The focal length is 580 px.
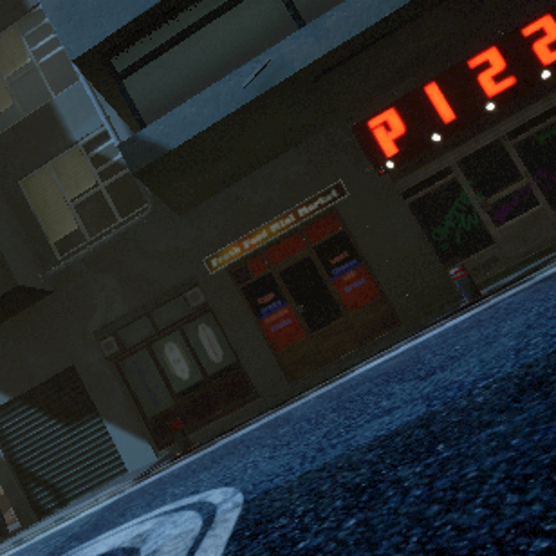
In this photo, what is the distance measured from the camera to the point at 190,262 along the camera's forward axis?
1136cm

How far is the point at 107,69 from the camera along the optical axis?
30.9ft

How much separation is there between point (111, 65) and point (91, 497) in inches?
289

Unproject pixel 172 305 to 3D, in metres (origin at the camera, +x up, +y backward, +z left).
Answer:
(-0.60, -11.59, 2.19)

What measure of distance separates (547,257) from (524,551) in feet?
31.3

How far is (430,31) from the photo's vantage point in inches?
414

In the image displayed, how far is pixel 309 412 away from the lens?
6146 mm

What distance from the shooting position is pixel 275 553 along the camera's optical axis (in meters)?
2.16

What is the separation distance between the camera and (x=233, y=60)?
29.4ft

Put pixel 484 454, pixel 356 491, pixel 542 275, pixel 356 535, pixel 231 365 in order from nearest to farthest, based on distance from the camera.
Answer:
pixel 356 535
pixel 484 454
pixel 356 491
pixel 542 275
pixel 231 365

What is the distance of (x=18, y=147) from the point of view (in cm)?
1184

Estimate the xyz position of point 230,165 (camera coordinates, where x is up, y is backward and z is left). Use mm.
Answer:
(1944, -10406, 901)

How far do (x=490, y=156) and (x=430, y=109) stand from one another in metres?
1.51

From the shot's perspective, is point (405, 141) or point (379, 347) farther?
point (405, 141)

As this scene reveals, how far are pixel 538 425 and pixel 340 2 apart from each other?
8.07m

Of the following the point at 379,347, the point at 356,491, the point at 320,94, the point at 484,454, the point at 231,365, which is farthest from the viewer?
the point at 231,365

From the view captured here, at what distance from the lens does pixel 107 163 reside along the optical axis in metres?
11.8

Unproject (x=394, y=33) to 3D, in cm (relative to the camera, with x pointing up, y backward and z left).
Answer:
(405, -1055, -187)

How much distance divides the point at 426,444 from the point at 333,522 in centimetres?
67

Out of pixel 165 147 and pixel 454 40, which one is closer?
pixel 165 147

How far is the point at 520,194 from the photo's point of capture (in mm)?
11526

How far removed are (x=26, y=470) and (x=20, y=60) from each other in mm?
8632

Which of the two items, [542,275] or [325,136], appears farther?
[325,136]
